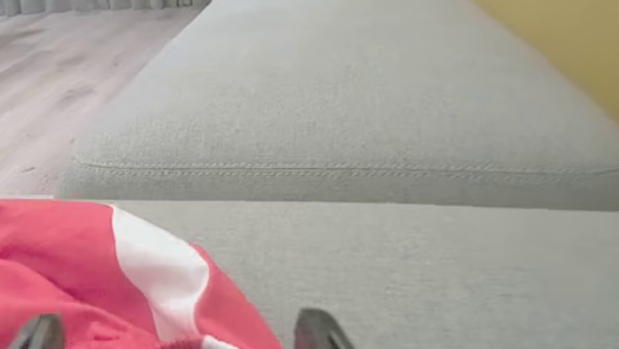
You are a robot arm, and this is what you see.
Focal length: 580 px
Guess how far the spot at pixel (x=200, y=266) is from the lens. It's roughly 21.6 cm from the lens.
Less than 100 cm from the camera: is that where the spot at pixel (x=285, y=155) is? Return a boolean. True
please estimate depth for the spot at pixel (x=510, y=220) 36.5 cm, roughly.
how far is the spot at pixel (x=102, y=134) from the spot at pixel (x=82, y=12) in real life I get 329.6 cm.
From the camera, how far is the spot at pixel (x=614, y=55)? It's roughly 75.8 cm from the lens.
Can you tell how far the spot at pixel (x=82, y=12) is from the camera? 352.5 cm, roughly.
